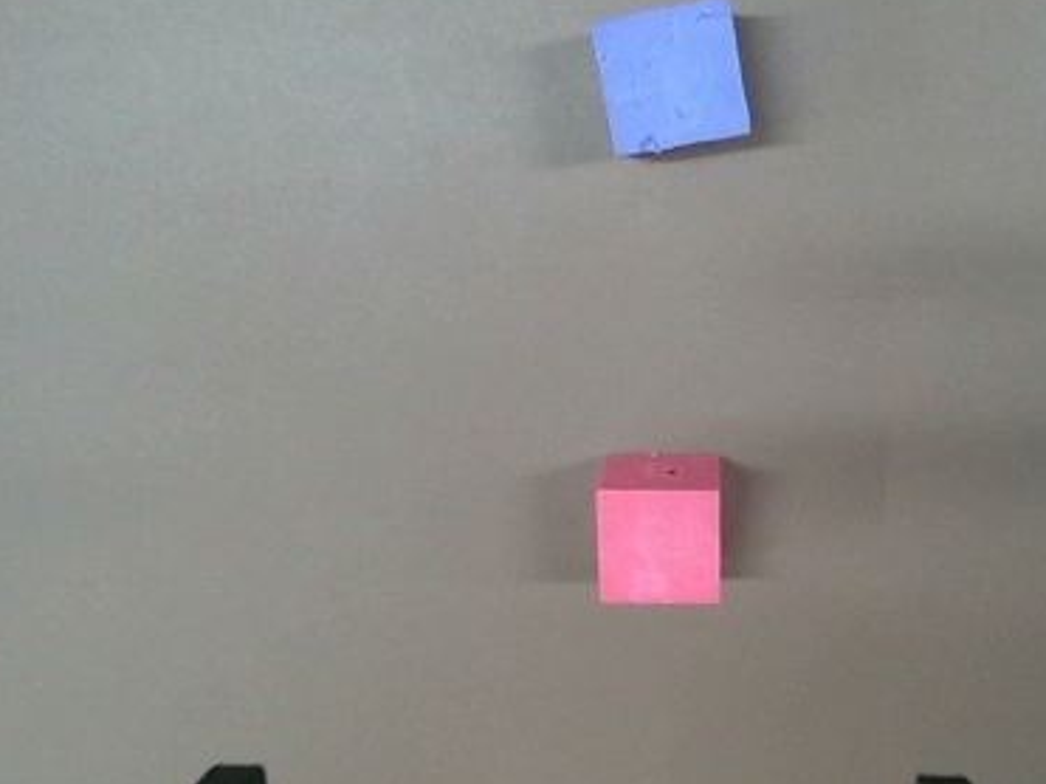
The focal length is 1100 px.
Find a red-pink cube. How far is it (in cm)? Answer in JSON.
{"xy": [655, 497], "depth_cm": 52.8}
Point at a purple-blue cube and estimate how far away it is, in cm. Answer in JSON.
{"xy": [672, 86], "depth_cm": 47.9}
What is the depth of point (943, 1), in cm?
52.2
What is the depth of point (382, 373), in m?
0.575
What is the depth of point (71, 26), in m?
0.539
